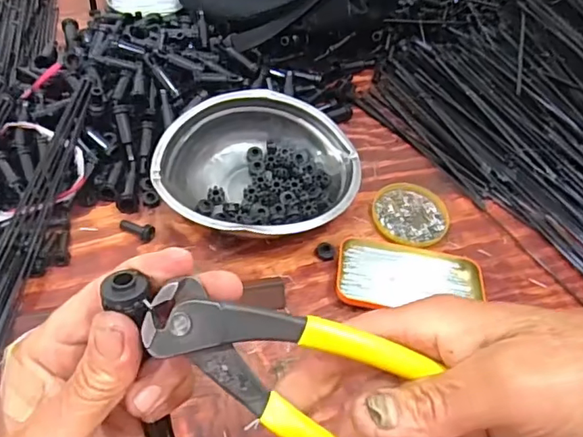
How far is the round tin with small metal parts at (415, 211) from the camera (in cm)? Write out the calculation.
Opposite edges: (371, 215), (449, 215)
Actual size ≈ 8.7 cm
Apparent size = 449 − 371 = 78 px
Focal length ≈ 520 px
Distance from the camera = focal length × actual size ÷ apparent size = 520 × 8.7 ÷ 78 = 58.0 cm
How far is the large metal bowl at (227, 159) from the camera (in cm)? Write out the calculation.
Opposite edges: (150, 164), (361, 164)
Actual size ≈ 23.1 cm
Apparent size = 361 − 150 = 211 px
Distance from the camera = focal length × actual size ÷ apparent size = 520 × 23.1 ÷ 211 = 56.9 cm
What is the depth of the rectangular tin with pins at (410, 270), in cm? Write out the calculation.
Opposite edges: (336, 270), (485, 288)
Actual size ≈ 15.1 cm
Apparent size = √((485 − 336)² + (288 − 270)²) = 150 px
Distance from the camera = focal length × actual size ÷ apparent size = 520 × 15.1 ÷ 150 = 52.3 cm
